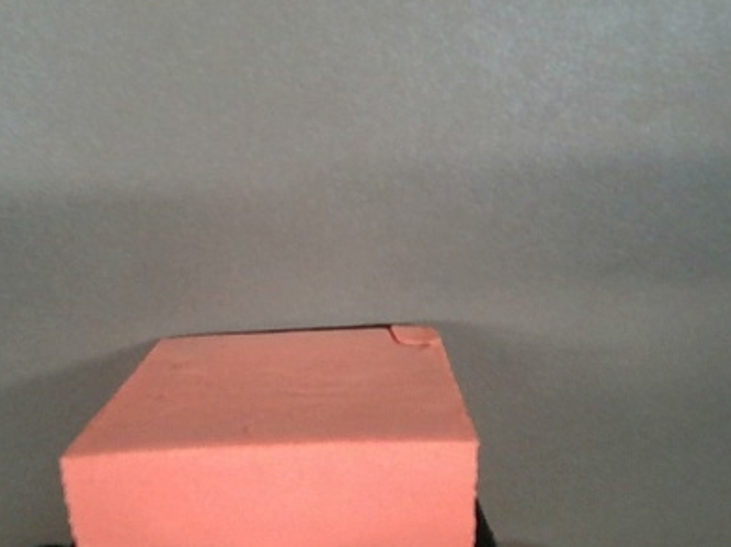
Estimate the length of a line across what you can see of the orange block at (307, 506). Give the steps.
Real size: about 6.0 cm
Edge pixels: (69, 506), (473, 506)
Size in the image = 473 - 69 = 404 px
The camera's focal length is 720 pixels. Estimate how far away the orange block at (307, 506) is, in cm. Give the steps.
Distance from the camera = focal length * real size / size in the image = 720 * 6.0 / 404 = 10.7 cm
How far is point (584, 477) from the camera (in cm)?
17.7
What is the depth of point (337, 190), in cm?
16.1
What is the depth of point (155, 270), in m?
0.16
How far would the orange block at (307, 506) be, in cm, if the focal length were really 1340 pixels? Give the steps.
Distance from the camera = focal length * real size / size in the image = 1340 * 6.0 / 404 = 19.9 cm
